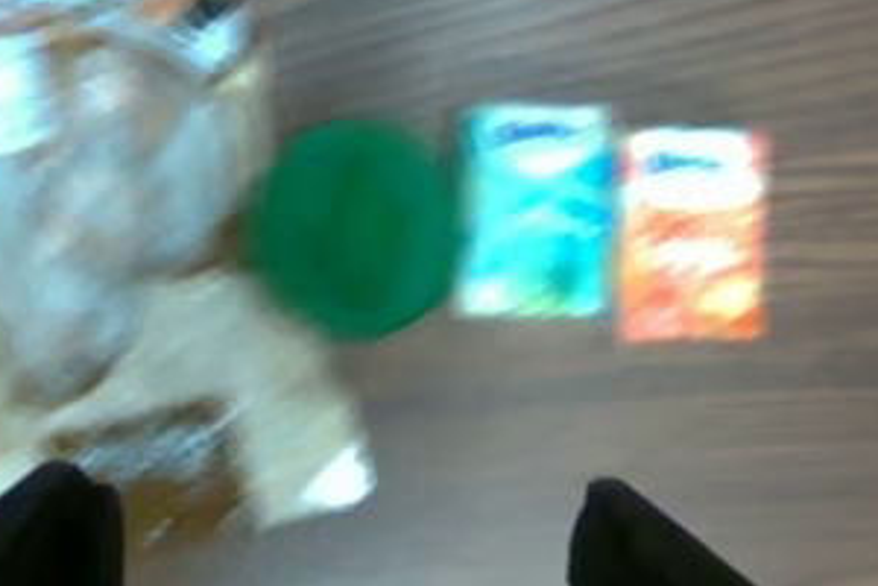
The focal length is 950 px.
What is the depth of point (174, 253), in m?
0.365
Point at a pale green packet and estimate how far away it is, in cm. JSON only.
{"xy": [537, 147], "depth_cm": 33.0}
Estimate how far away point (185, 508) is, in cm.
37.2
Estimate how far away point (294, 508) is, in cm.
37.2
